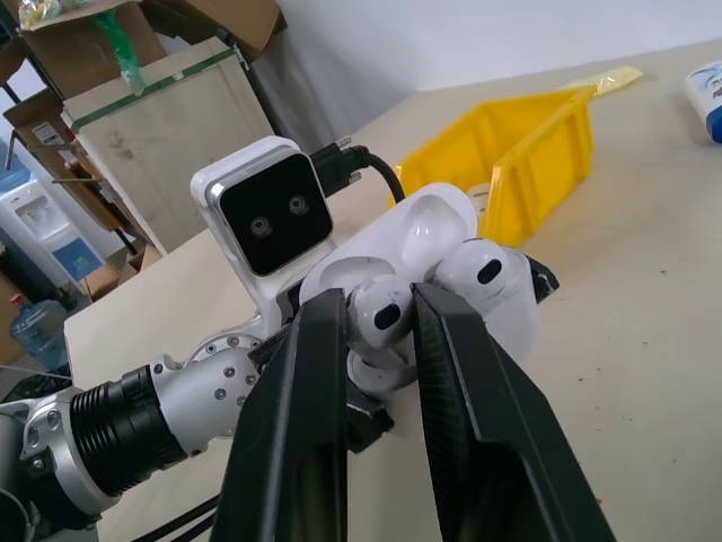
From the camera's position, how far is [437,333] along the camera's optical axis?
0.075 m

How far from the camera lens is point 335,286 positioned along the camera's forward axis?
0.351 feet

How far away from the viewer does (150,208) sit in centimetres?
105.7

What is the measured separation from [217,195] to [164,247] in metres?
1.022

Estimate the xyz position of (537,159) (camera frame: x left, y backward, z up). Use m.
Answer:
(-0.139, -0.343, 0.085)

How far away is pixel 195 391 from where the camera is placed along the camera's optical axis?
8.69 inches

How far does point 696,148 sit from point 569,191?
11.0 centimetres

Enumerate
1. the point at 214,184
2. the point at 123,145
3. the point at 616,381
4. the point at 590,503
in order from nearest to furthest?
the point at 590,503, the point at 214,184, the point at 616,381, the point at 123,145

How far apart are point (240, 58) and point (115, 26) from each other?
27.6 cm

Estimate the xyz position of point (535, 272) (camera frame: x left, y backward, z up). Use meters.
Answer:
(-0.046, -0.114, -0.001)

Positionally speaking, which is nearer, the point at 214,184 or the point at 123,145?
the point at 214,184

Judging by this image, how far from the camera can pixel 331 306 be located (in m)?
0.083

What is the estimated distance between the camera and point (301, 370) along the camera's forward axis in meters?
0.068

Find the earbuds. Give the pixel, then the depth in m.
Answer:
(379, 312), 0.096 m

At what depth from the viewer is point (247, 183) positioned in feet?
0.566

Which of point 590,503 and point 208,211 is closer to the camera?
point 590,503

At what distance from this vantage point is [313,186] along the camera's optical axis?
189 mm

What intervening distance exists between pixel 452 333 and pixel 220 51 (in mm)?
1178
